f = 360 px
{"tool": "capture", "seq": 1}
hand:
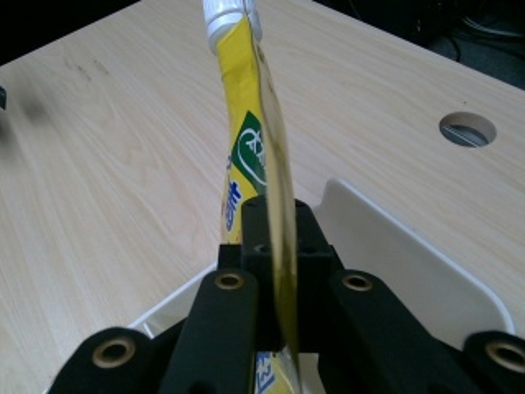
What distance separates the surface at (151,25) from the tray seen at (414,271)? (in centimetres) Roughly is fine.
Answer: 53
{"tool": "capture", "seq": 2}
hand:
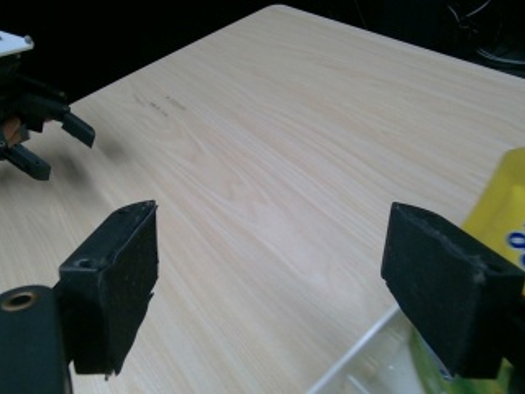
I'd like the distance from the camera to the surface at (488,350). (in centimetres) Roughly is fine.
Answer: 7
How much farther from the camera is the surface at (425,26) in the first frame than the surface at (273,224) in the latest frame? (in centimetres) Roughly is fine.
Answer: 110
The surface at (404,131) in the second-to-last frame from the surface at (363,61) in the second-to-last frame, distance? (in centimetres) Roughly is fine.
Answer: 13
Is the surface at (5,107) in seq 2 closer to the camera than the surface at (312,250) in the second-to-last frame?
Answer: Nope
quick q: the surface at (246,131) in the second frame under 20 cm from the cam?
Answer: Nope
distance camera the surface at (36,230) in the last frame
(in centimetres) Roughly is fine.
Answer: 37
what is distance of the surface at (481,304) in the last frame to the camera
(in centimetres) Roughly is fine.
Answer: 7
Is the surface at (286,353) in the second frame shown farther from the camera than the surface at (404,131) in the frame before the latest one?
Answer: Nope
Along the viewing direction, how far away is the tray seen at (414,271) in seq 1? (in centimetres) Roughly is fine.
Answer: 21
